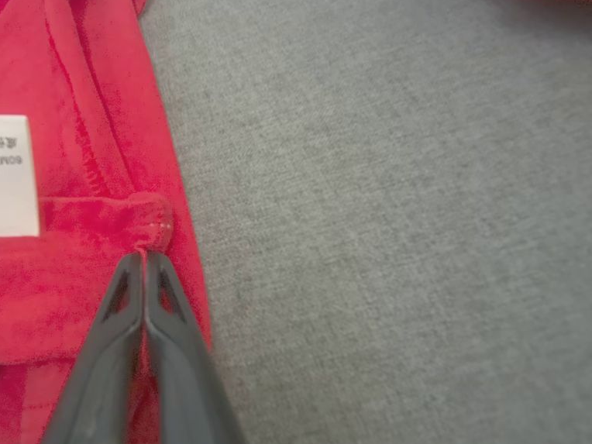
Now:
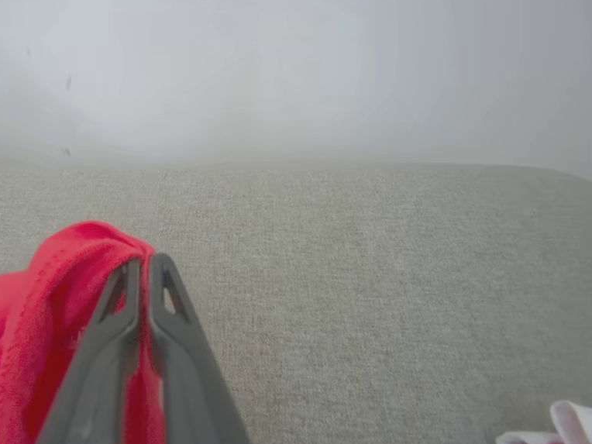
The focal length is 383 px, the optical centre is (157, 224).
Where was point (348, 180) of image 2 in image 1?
out of view
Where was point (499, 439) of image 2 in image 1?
out of view
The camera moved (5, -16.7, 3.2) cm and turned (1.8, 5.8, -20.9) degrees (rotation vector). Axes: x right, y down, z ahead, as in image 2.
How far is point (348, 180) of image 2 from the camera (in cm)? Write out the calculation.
In image 1: out of view, so can't triangulate
Depth by eye ≈ 23.0 cm
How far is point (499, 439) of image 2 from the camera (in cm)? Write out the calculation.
In image 1: out of view, so can't triangulate
Depth by eye ≈ 13.6 cm
